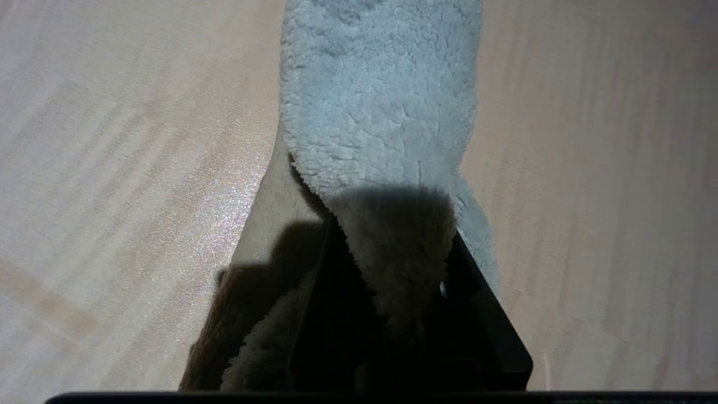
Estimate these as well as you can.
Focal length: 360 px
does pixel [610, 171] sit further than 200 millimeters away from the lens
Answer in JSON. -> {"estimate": false}
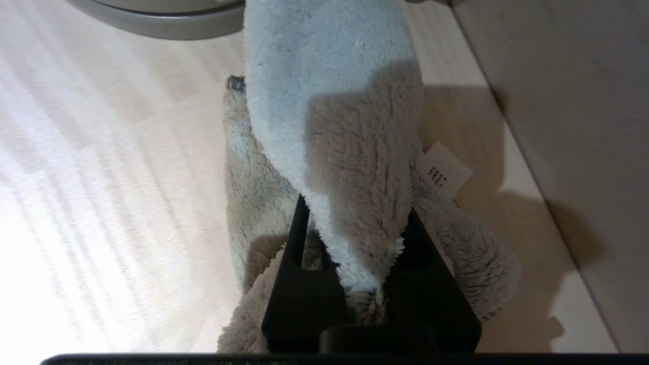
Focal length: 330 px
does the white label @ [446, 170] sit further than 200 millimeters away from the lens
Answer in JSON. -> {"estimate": false}
